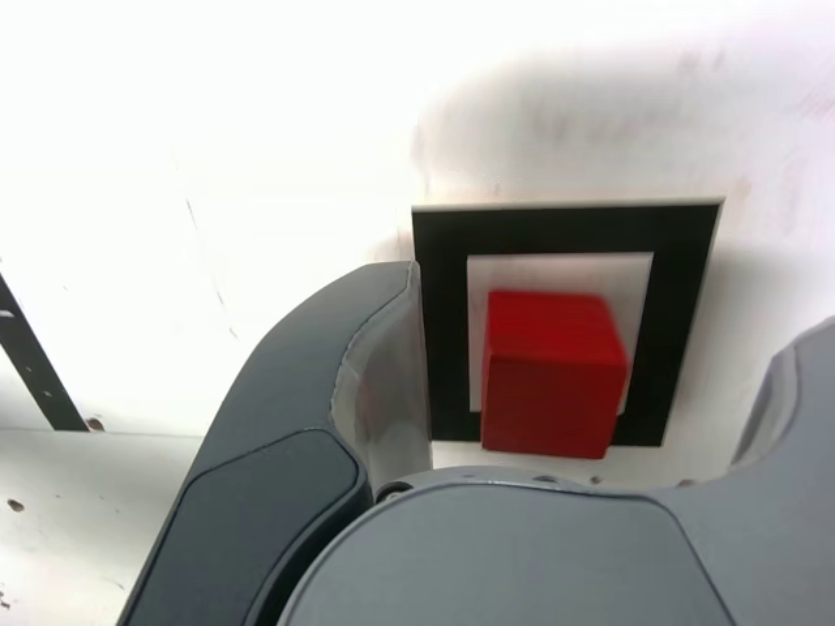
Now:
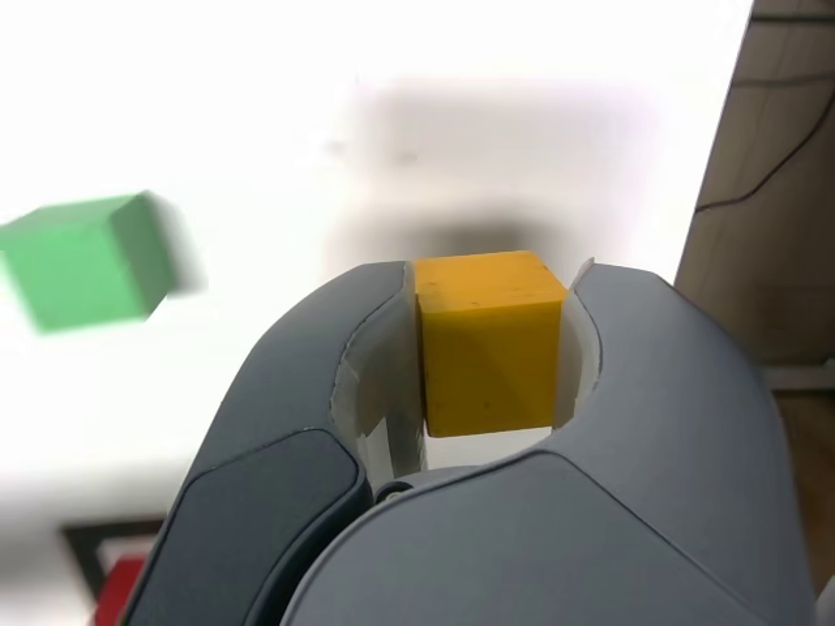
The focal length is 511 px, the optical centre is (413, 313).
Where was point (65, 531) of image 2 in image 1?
[422, 227]
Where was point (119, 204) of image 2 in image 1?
out of view
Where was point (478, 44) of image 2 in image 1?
out of view
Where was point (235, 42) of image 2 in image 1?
out of view
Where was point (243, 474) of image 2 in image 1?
on the gripper
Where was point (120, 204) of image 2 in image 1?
out of view
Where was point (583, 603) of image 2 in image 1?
on the gripper
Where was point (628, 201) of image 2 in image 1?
out of view
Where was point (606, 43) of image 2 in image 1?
out of view
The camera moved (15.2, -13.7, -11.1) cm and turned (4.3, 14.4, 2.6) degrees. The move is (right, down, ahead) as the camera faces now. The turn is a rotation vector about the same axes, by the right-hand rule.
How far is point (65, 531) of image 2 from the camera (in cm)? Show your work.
Match in image 1: (422, 227)
Lens distortion: small
Corrected for the turn = (422, 227) rotated by (-4.3, -14.4, -2.6) degrees = (289, 267)
Parallax in y = 267 - 531 = -264 px
Pixels from centre = 267 - 313 = -46 px
Depth = (focal length * move down - pixels from centre * move ahead) / parallax = (511 * (-13.7) - (-46) * (-11.1)) / (-264) = (-7000.7 - 510.6) / (-264) = -7511.3 / (-264) = 28.5 cm
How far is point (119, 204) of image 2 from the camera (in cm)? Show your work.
Match in image 1: out of view, so can't triangulate
Estimated depth ≈ 18.8 cm
